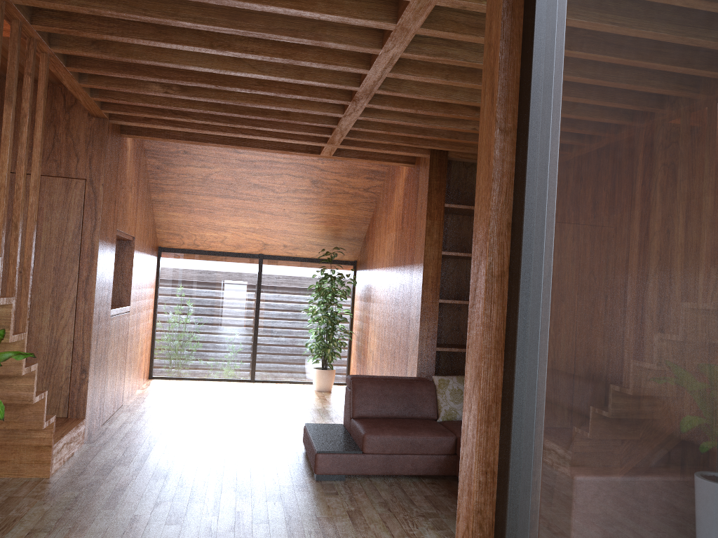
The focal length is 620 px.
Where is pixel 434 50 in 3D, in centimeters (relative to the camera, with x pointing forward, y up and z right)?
(289, 103, 30)

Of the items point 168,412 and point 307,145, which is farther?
point 168,412

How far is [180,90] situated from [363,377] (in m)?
2.30

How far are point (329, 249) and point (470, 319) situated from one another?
6.11 m

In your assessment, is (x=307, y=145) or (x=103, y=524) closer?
(x=103, y=524)

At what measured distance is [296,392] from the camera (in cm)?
699

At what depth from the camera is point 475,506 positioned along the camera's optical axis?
1408 mm

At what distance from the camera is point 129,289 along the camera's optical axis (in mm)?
5760

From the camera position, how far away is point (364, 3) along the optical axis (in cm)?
254

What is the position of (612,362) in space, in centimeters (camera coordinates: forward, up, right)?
(106, -15, 41)

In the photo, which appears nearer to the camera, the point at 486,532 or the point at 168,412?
the point at 486,532

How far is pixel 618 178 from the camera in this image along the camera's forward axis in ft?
3.55

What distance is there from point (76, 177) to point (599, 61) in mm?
4054

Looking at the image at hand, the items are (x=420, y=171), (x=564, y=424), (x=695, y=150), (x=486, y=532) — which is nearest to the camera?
(x=695, y=150)

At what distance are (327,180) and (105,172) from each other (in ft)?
8.25

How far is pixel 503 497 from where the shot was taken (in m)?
1.38

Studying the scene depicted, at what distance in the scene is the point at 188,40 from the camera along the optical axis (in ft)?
9.65

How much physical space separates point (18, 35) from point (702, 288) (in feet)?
9.76

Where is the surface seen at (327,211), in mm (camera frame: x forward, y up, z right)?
(6920, 676, -469)

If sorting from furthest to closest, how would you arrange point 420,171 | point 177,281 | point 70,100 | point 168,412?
1. point 177,281
2. point 168,412
3. point 420,171
4. point 70,100

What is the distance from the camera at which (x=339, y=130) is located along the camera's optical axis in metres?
4.32

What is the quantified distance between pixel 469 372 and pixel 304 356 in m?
6.33

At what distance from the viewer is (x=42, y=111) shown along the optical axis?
3151 millimetres
